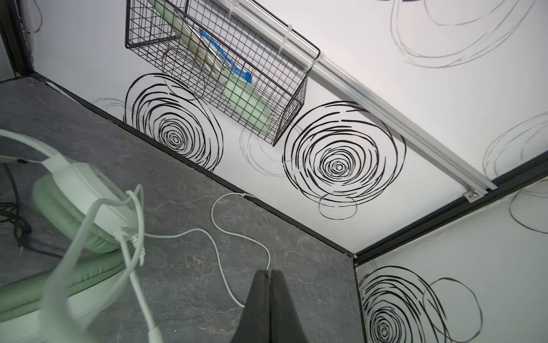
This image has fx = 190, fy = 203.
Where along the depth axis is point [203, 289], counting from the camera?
41.2 cm

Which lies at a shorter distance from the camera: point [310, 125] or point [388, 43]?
point [388, 43]

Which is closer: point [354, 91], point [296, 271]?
point [354, 91]

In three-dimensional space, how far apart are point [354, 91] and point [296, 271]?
46.1 cm

